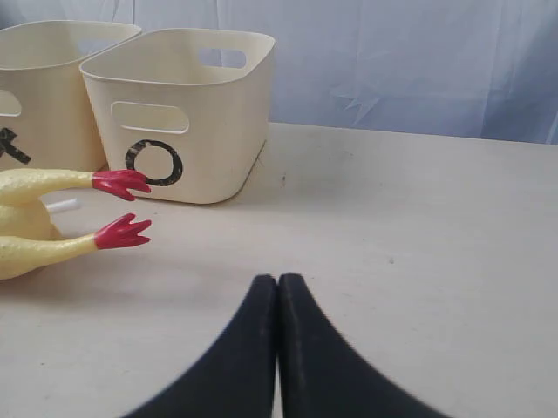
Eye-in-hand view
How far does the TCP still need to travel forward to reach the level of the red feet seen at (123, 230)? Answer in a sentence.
The fingertips would come level with the red feet seen at (123, 230) after a forward move of 20.1 centimetres.

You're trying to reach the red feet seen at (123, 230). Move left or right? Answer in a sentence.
With respect to the fingers, the red feet seen at (123, 230) is located on the left.

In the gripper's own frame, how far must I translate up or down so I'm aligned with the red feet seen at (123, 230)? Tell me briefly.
Move the gripper 7.3 centimetres down.

